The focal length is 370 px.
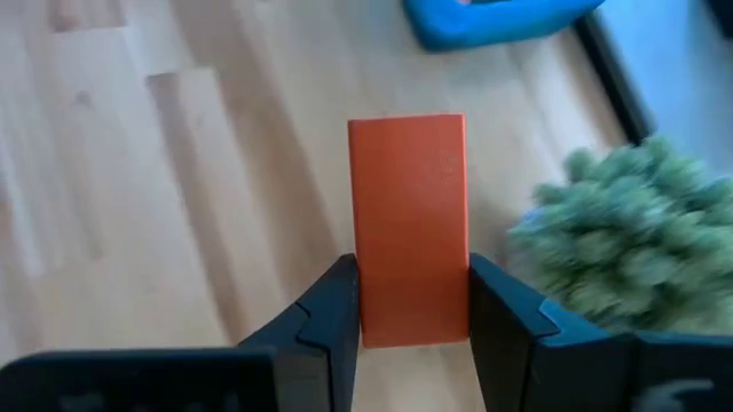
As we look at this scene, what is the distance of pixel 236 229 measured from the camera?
249 millimetres

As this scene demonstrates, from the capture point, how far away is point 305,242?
0.261m

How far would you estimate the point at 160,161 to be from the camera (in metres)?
0.244

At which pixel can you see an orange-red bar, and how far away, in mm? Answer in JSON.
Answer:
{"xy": [409, 218], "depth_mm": 93}

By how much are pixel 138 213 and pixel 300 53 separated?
16.7cm

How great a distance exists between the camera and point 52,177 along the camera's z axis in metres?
0.223

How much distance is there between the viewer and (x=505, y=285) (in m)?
0.084

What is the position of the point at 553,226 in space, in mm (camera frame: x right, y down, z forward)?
(106, 12, 220)

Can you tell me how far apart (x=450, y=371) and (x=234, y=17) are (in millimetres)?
312

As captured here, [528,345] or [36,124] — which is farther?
[36,124]

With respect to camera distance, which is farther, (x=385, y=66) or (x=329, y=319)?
(x=385, y=66)

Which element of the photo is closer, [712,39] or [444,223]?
[444,223]

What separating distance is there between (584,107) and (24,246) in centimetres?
46.3

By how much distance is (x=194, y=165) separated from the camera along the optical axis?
0.821 ft

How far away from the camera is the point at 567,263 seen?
0.699ft

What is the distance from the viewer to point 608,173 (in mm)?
225

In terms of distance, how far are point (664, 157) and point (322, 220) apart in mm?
213

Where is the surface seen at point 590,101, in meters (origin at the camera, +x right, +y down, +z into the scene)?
(0.223, -0.109, 0.381)
